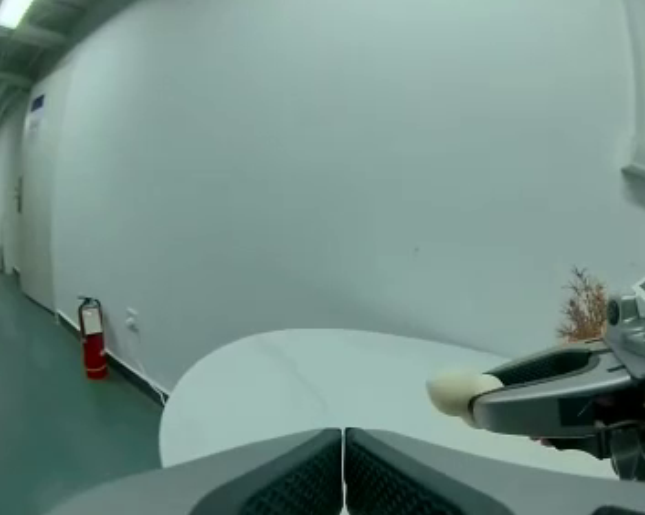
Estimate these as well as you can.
- distance from camera to the spot at pixel (470, 464) (centimetres)?
= 6.0
- i need the depth for the spot at pixel (404, 108)
In centimetres, please.
= 69.4
- How much distance separates the camera from the spot at pixel (309, 378) (centimetres)?
= 43.0
